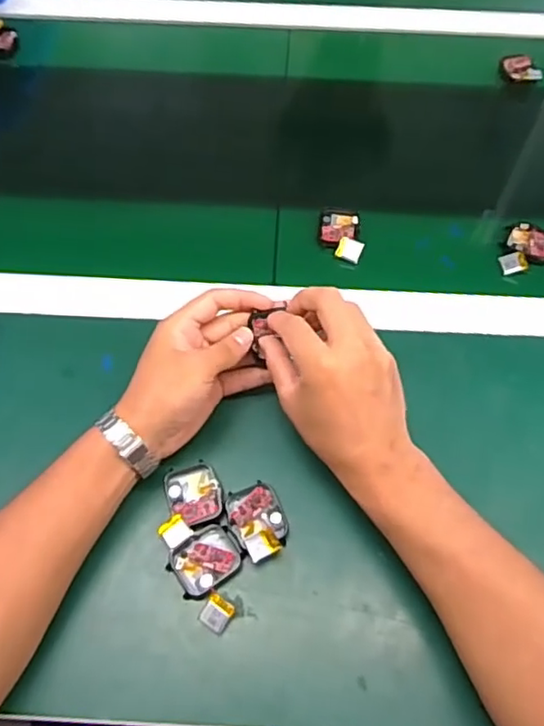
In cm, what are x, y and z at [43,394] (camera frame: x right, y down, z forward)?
(-18.0, 2.5, 47.2)

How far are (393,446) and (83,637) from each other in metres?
0.23

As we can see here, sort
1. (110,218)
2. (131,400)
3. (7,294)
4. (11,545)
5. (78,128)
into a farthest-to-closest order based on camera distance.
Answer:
(110,218), (78,128), (7,294), (131,400), (11,545)

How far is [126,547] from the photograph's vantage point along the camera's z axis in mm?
413

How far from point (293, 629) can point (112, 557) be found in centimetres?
13.1

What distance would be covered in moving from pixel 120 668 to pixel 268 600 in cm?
10.3

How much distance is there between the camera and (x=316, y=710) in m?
0.37

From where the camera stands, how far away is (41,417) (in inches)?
18.42

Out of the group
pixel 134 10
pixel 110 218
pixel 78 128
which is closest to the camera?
pixel 134 10

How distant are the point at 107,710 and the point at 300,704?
119 millimetres

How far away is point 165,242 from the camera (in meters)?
1.28

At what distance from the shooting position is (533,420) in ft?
1.56

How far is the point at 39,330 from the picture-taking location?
0.48 metres

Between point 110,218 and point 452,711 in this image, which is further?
point 110,218

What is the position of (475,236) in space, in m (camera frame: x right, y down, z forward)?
(0.193, -0.120, 0.566)

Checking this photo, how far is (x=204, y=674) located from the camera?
383mm

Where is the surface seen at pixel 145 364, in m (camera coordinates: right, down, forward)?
(-0.088, 0.001, 0.416)

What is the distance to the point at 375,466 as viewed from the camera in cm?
38.0

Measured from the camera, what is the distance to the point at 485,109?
3.896 feet

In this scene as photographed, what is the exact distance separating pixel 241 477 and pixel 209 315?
0.398 feet

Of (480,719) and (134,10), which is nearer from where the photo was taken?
(480,719)

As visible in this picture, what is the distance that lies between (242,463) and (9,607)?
6.98 inches

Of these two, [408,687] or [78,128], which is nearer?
[408,687]
